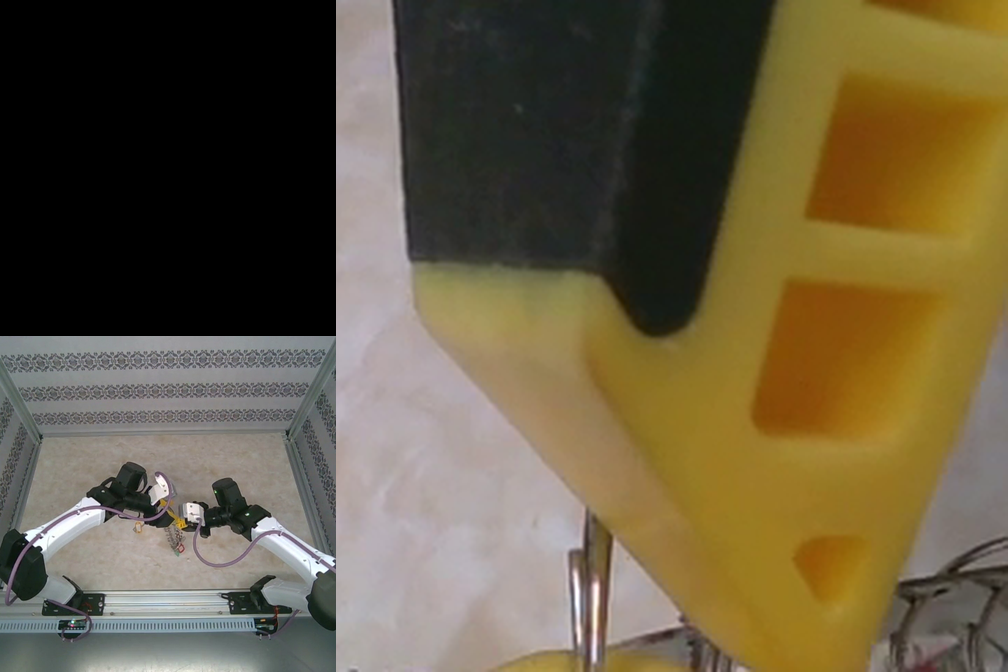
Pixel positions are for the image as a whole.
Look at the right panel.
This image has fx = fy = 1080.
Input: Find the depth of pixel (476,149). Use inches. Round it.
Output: Approximately 3 inches.
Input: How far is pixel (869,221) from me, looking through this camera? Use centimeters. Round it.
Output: Roughly 6 centimeters.
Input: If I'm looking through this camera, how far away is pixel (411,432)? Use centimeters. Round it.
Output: That's 29 centimeters.
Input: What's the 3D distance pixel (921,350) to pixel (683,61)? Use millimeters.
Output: About 24 millimeters, straight-line.
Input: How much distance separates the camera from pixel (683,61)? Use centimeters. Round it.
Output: Close to 5 centimeters.
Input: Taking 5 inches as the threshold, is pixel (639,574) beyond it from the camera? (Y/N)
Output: Y
